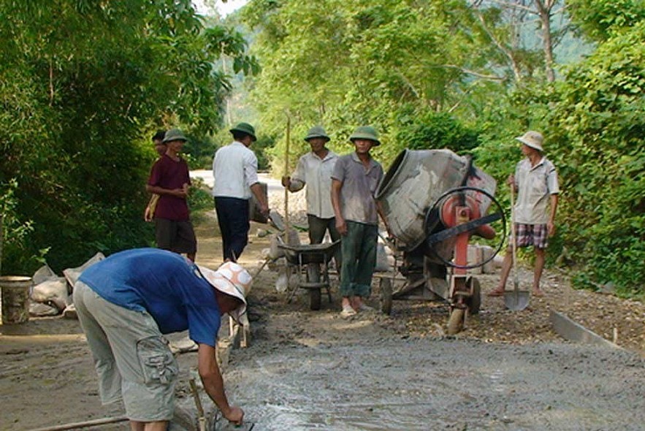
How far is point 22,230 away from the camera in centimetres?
923

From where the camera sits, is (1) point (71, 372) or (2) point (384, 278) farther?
(2) point (384, 278)

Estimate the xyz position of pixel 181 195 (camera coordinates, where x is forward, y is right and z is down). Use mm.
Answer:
(8859, -1546, -220)

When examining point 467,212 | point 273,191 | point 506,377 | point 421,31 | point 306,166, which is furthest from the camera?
point 273,191

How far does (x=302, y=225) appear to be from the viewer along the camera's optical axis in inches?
737

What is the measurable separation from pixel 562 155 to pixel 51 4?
750 centimetres

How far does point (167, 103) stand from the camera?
35.9 feet

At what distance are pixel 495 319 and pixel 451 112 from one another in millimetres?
15448

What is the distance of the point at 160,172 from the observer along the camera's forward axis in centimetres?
875

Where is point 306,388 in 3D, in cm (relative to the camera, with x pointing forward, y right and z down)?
(519, -10, 111)

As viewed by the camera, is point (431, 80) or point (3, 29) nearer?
point (3, 29)

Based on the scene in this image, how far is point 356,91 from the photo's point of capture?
27875 millimetres

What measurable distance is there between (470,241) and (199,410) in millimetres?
9943

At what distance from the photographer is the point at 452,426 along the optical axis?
14.4ft

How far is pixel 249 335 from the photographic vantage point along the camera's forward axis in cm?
685

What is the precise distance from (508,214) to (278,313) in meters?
5.55

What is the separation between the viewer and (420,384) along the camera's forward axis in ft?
17.2

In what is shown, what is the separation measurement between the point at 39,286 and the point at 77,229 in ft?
6.74

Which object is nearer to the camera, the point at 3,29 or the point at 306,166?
the point at 3,29

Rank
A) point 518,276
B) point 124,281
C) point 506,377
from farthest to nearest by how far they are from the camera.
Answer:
point 518,276 > point 506,377 > point 124,281

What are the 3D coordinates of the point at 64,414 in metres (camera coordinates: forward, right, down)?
(5.10, -1.63, 1.26)

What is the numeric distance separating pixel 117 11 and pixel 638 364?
4996mm

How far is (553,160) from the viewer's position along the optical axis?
38.4 ft
